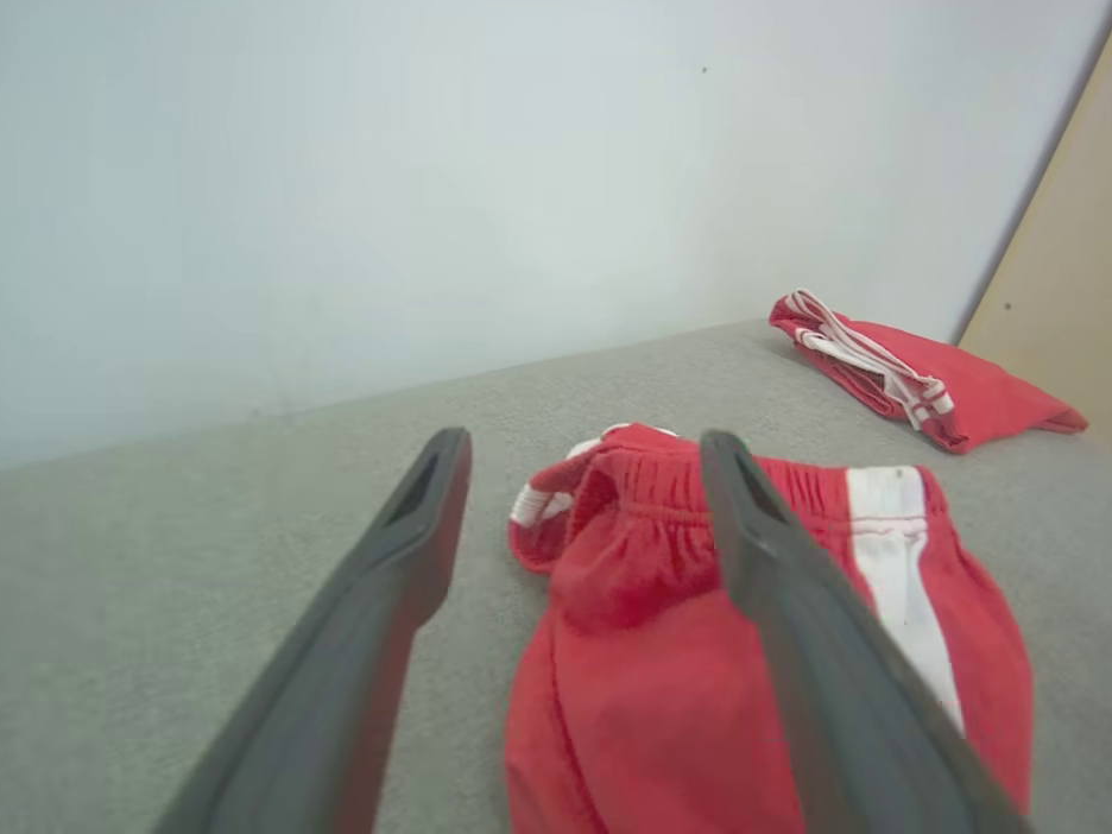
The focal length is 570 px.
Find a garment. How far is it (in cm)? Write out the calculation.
Pixel: (923, 380)
Edge pixels: (777, 303), (1019, 432)
Apparent size = sqrt((1019 - 777)**2 + (432 - 303)**2) = 274 px
True size ~ 20.1 cm
Depth = focal length * true size / apparent size = 570 * 20.1 / 274 = 41.8 cm
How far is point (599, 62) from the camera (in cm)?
49.7
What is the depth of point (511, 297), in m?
0.57
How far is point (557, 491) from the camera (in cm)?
22.6
